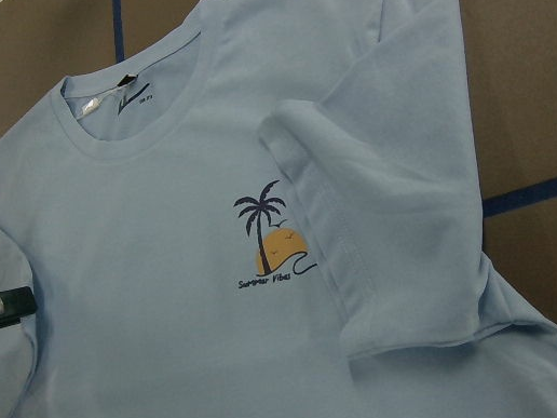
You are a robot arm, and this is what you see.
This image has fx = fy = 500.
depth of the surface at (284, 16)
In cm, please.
37.4

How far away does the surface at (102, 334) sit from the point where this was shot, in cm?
38.8

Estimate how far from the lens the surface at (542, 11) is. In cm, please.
28.3

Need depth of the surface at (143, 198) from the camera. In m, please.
0.400

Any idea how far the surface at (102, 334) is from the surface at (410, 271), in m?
0.243

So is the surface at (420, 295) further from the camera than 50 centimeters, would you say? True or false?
false

